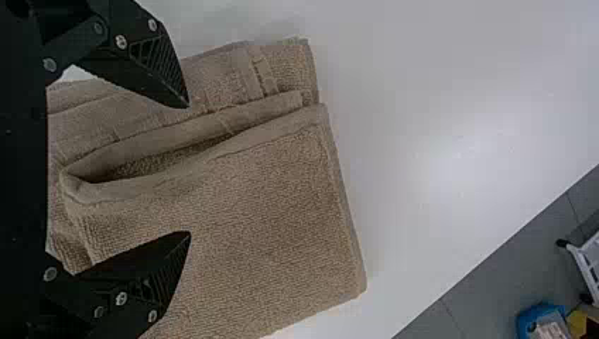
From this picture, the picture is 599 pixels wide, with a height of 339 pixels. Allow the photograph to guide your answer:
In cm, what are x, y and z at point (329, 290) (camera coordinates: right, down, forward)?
(1.9, 9.2, 22.9)

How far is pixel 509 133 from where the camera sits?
0.30 metres

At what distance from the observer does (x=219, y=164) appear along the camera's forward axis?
0.668ft

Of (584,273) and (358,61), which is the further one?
(584,273)

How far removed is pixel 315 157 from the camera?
21.9cm

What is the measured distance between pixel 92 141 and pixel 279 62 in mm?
126

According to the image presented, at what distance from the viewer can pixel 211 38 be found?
0.22 m

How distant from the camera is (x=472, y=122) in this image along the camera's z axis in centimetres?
28.9

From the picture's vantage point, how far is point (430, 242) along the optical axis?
30.1 centimetres

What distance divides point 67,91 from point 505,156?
372 mm

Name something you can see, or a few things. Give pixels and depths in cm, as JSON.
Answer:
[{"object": "towel", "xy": [267, 211], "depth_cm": 21.8}]

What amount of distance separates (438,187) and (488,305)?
1.51 m

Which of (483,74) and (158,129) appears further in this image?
(483,74)

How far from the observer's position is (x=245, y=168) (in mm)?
210

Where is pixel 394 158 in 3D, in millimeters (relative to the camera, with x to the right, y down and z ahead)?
(81, -8, 275)

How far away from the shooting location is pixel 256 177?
8.39 inches

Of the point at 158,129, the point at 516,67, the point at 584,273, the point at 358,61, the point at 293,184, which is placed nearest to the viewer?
the point at 158,129

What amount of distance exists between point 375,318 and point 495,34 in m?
0.29
